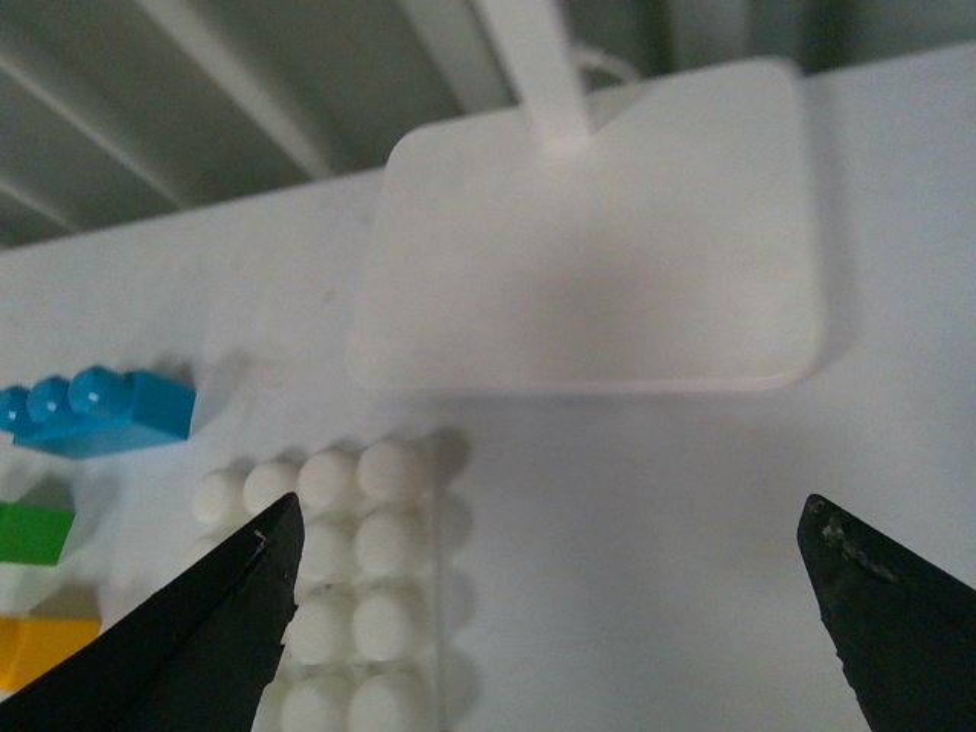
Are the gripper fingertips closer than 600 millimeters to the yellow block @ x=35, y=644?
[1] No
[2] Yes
[2] Yes
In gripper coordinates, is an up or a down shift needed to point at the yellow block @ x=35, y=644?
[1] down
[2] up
[1] down
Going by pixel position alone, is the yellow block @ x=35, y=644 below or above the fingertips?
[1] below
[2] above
[1] below
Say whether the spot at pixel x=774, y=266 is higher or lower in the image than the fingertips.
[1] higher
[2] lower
[1] higher
